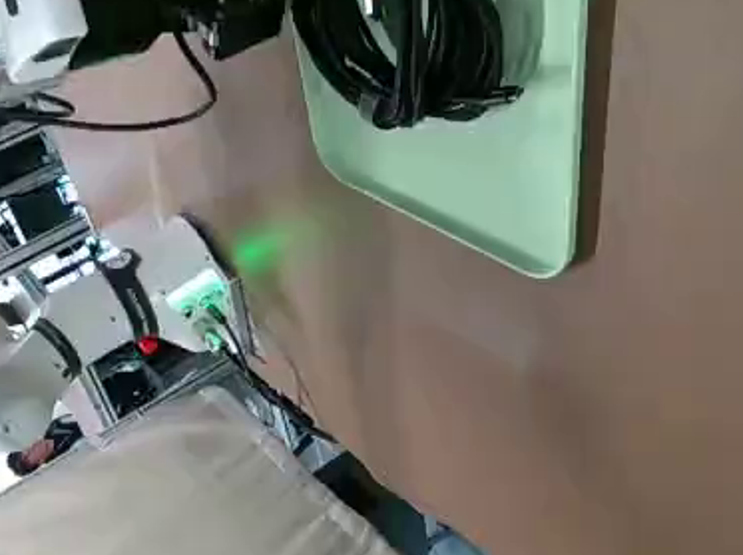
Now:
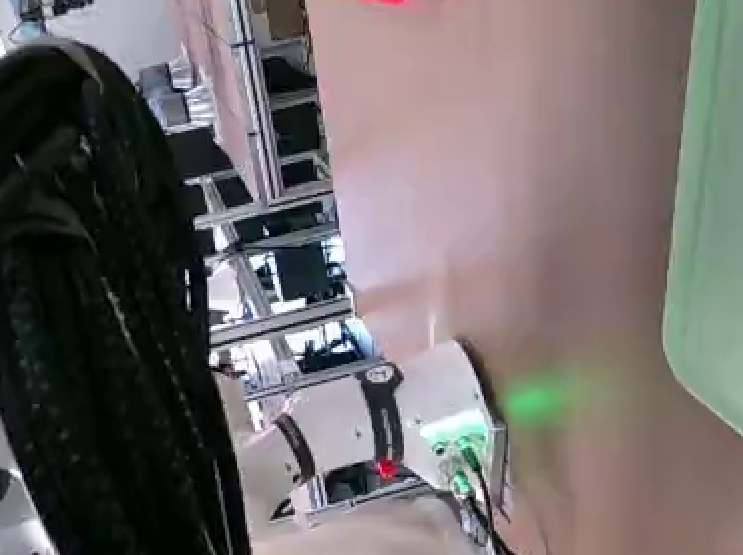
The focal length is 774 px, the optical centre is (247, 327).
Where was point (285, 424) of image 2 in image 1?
[43, 327]
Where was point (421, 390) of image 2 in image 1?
[159, 267]
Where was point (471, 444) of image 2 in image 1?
[212, 301]
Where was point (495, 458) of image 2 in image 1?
[236, 309]
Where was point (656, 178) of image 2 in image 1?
hidden
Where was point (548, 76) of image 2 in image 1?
out of view
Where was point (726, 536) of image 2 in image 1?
[398, 293]
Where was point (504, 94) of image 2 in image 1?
out of view
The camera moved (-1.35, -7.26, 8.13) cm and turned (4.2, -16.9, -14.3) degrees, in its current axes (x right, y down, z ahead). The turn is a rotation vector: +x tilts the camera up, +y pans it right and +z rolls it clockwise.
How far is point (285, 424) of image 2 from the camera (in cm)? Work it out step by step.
Match in image 1: (43, 327)
Lens distortion: small
Without the rotation = (43, 327) rotated by (-4.2, 16.9, 14.3) degrees = (273, 362)
Parallax in y = 362 - 424 = -62 px
Pixels from centre = 362 - 327 = 35 px
Depth = (focal length * move down - pixels from centre * move ahead) / parallax = (774 * (-7.26) - 35 * 8.13) / (-62) = (-5619.24 - 284.55) / (-62) = -5903.79 / (-62) = 95.2 cm
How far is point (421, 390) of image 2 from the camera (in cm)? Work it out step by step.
Match in image 1: (159, 267)
Lens distortion: small
Without the rotation = (159, 267) rotated by (-4.2, 16.9, 14.3) degrees = (398, 332)
Parallax in y = 332 - 390 = -58 px
Pixels from centre = 332 - 327 = 5 px
Depth = (focal length * move down - pixels from centre * move ahead) / parallax = (774 * (-7.26) - 5 * 8.13) / (-58) = (-5619.24 - 40.65) / (-58) = -5659.89 / (-58) = 97.6 cm
